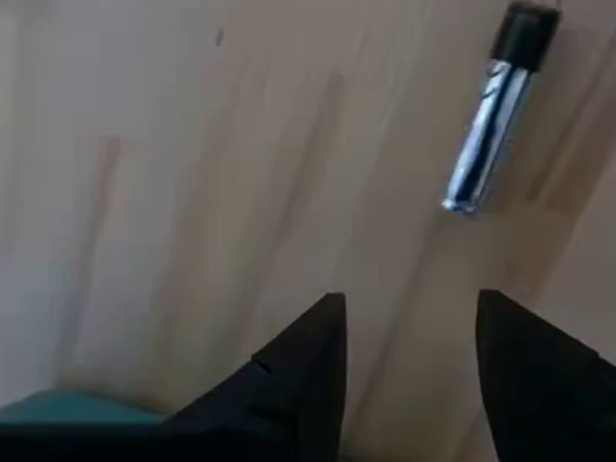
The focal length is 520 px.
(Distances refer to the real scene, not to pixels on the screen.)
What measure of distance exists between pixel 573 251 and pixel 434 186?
0.03m

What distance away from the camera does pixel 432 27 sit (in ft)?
0.35

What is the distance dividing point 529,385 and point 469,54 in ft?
0.23

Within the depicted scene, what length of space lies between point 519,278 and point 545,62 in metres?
0.05

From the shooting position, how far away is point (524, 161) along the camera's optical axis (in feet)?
0.35

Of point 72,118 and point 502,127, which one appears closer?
point 502,127

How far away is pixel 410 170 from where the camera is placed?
4.62 inches

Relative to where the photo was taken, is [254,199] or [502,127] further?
[254,199]

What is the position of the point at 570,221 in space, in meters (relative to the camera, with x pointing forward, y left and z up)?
(0.108, -0.057, 0.002)

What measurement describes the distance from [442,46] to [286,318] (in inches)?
3.06

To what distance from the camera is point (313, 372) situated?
0.07m

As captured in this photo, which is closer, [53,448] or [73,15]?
[53,448]

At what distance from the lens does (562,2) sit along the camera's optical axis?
98 millimetres

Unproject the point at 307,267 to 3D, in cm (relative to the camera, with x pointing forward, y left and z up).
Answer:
(13.3, 0.0, -0.9)

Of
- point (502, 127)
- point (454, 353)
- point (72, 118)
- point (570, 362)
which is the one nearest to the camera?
point (570, 362)

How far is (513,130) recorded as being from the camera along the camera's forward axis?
0.351ft

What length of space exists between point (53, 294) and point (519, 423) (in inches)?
5.53

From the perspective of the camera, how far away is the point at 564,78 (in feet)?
0.33

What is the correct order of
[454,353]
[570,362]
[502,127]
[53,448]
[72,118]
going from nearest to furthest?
[53,448] < [570,362] < [502,127] < [454,353] < [72,118]

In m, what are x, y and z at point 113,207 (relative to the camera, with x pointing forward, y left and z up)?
(0.149, 0.054, 0.007)

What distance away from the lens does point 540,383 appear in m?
0.07

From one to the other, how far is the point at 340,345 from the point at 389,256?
4.2 centimetres

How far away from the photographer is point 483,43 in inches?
4.14
